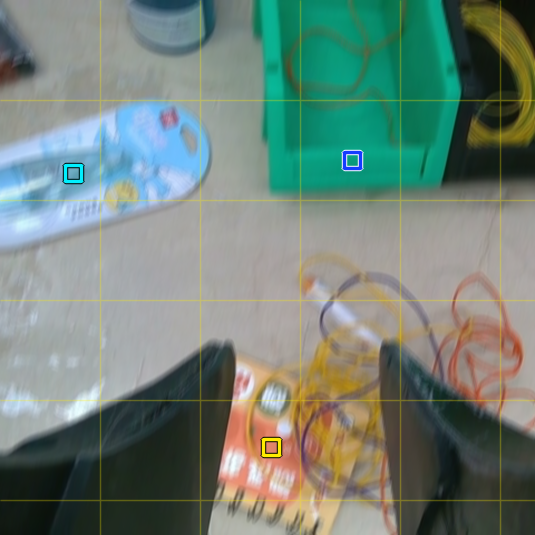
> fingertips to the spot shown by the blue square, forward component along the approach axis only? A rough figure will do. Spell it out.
Seven inches
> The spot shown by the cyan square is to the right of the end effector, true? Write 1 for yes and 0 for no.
0
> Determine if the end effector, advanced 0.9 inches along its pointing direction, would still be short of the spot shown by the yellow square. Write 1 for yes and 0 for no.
1
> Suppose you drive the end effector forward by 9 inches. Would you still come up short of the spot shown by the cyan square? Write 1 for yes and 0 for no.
0
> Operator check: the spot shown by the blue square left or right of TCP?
Right
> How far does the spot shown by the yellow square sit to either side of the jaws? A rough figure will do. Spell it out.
One inch to the left
